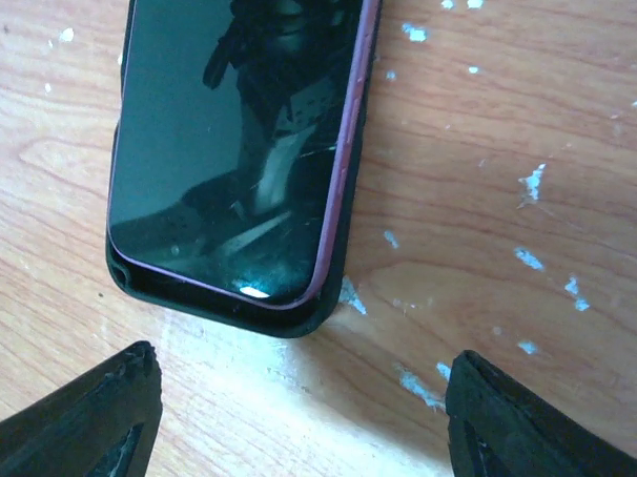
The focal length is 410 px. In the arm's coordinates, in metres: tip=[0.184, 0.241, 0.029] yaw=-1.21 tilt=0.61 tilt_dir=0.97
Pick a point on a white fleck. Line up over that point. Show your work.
White fleck: pixel (526, 256)
Where the gripper would land: (335, 339)
Error right in the picture ≈ 0.048 m
Error up in the picture ≈ 0.025 m
Picture right, in the arm's axes = (cos(yaw), sin(yaw)) = (cos(-1.21), sin(-1.21)) = (0.353, -0.936)
Picture up, in the arm's axes = (-sin(yaw), cos(yaw)) = (0.936, 0.353)
Move = error right × picture right + error up × picture up = 0.048 × (0.353, -0.936) + 0.025 × (0.936, 0.353) = (0.040, -0.036) m
Target = tip + move = (0.184, 0.241) + (0.040, -0.036) = (0.224, 0.205) m
Distance to move = √(0.040² + (-0.036)²) = 0.054 m
Already lined up (within 0.02 m)? 0.054 ≥ 0.02, so no
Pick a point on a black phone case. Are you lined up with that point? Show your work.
Black phone case: pixel (145, 285)
Where the gripper would land: (335, 339)
Error right in the picture ≈ -0.057 m
Error up in the picture ≈ 0.014 m
Picture right, in the arm's axes = (cos(yaw), sin(yaw)) = (cos(-1.21), sin(-1.21)) = (0.353, -0.936)
Picture up, in the arm's axes = (-sin(yaw), cos(yaw)) = (0.936, 0.353)
Move = error right × picture right + error up × picture up = -0.057 × (0.353, -0.936) + 0.014 × (0.936, 0.353) = (-0.007, 0.058) m
Target = tip + move = (0.184, 0.241) + (-0.007, 0.058) = (0.177, 0.299) m
Distance to move = √((-0.007)² + 0.058²) = 0.058 m
Lined up (within 0.02 m)? 0.058 ≥ 0.02, so no
